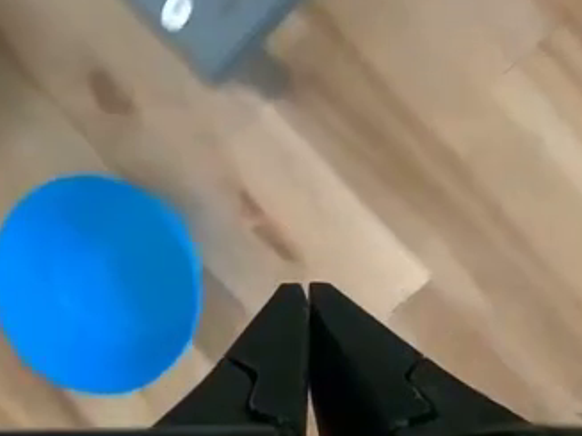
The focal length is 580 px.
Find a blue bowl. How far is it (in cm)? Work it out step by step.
Position in the image: (97, 266)
Endpoints: (96, 177), (96, 392)
Apparent size = 392 - 177 = 215 px
Actual size ~ 11.6 cm
Depth = focal length * actual size / apparent size = 580 * 11.6 / 215 = 31.3 cm
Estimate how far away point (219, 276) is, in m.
0.339
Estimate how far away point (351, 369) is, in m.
0.071
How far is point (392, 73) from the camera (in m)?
0.305
